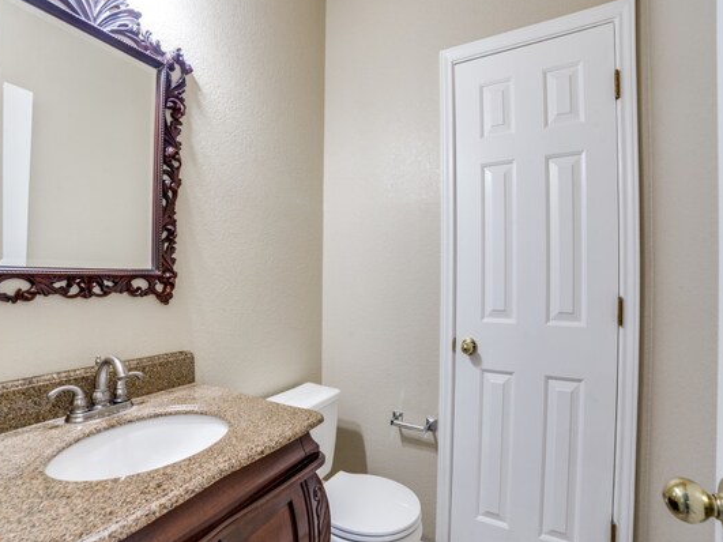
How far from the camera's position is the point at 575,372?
1379 mm

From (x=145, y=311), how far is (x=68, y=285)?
218mm

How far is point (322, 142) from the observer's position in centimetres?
194

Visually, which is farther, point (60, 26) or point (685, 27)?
point (685, 27)

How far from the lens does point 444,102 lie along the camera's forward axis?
164 centimetres

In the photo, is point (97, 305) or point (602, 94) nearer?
point (97, 305)

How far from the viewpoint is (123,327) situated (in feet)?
3.53

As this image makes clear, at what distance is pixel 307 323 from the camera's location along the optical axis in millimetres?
1807

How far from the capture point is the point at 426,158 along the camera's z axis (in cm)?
169

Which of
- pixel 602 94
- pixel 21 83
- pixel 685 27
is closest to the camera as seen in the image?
pixel 21 83

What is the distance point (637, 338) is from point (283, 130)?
1564 millimetres

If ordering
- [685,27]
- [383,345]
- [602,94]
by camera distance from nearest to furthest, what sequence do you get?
[685,27] → [602,94] → [383,345]

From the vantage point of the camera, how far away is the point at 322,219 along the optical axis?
1922 mm

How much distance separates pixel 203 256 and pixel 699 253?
1.56m

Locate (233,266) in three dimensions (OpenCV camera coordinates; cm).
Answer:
(-48, -2, 143)

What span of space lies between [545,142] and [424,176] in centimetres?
48

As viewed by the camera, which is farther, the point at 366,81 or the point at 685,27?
the point at 366,81

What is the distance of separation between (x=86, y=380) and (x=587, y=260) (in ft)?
5.23

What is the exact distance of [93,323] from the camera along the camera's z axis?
3.31 ft

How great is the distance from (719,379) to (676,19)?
1228 millimetres

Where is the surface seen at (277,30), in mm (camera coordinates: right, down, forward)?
(-364, -1025, 1665)

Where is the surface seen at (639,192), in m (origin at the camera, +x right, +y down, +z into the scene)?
(0.92, -0.26, 1.31)

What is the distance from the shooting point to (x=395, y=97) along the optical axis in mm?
1777
